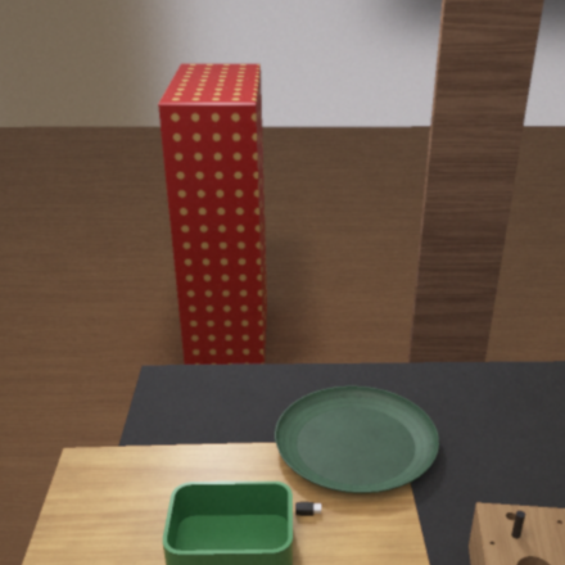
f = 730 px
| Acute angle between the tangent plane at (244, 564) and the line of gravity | 0 deg |
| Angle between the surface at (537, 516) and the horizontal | 0 deg |
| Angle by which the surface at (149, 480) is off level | 0 deg |
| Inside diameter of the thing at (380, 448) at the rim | 9 inches |
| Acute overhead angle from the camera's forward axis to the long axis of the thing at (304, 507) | 88 deg |
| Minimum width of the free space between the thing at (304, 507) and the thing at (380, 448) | 1 inch |
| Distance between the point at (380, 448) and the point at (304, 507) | 7 inches |
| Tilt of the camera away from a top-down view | 62 deg |
